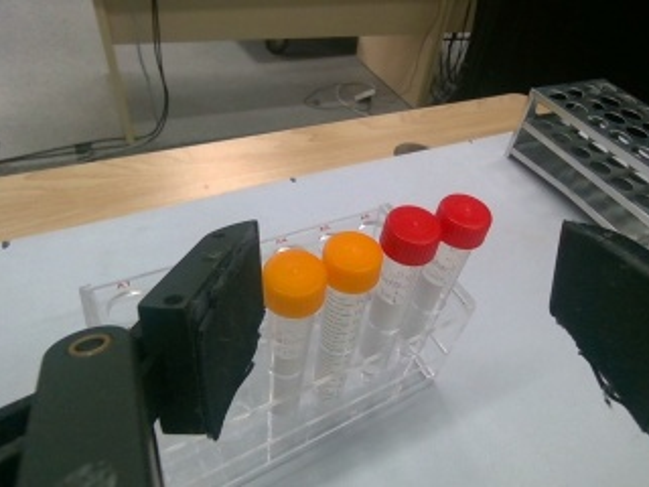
Checking: how far is pixel x=455, y=132 from my camera right now?
a) 49.7 centimetres b) 75.4 centimetres
a
Which is closer to the camera if you compare pixel x=76, y=80 and pixel x=637, y=396?
a) pixel x=76, y=80 b) pixel x=637, y=396
b
I'd like the distance from the camera to pixel x=491, y=374.
a) 7.0 centimetres b) 13.5 centimetres c) 25.8 centimetres
c
Please report the distance between the lens and pixel x=493, y=287.
a) 21.9 centimetres b) 15.5 centimetres c) 30.8 centimetres
c
Depth-wise, which is further back, pixel x=80, y=49 or pixel x=293, y=394?
a) pixel x=80, y=49 b) pixel x=293, y=394
a
